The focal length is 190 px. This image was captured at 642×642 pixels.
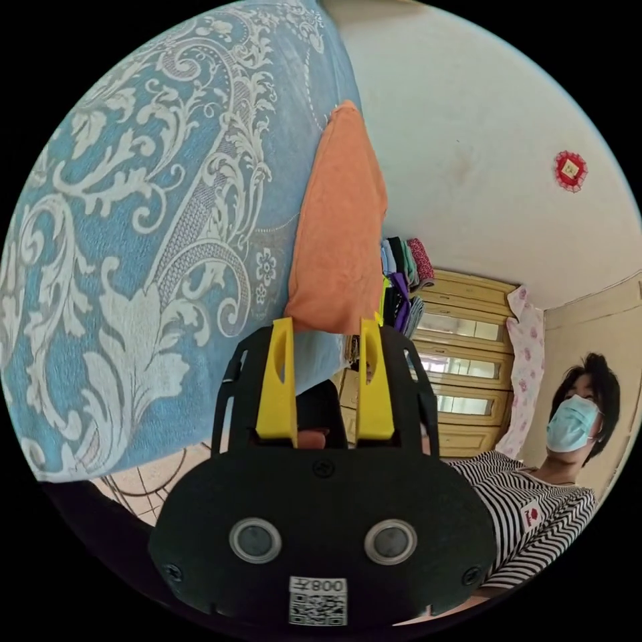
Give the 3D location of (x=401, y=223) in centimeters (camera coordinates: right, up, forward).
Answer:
(61.3, 80.1, 126.5)

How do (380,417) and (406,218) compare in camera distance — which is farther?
(406,218)

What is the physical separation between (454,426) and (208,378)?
2355 mm

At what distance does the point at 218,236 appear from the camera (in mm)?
124

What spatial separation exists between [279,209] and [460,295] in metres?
2.133

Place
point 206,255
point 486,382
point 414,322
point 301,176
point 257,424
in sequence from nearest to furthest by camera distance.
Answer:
point 257,424
point 206,255
point 301,176
point 414,322
point 486,382

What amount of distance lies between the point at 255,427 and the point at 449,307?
2.132 meters

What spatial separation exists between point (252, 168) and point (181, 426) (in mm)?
230

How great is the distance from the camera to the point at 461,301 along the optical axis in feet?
5.478

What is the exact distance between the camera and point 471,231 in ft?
3.572

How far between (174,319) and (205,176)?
106mm

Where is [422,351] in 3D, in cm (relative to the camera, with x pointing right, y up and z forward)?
(103.1, -26.3, 177.1)

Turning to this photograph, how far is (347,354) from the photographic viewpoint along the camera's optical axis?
27.74 inches

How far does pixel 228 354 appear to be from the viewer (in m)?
0.152

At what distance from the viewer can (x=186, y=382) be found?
4.25 inches

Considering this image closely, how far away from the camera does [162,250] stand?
0.271 ft

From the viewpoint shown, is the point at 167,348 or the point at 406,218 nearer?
the point at 167,348

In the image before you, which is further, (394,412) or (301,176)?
(301,176)

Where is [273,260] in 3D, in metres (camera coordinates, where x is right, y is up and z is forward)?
(-0.058, 0.076, 0.208)

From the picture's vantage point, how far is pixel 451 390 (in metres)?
1.662

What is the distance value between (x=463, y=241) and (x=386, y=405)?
182.2 cm

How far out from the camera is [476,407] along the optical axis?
155.6cm

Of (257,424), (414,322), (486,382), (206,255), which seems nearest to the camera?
(257,424)
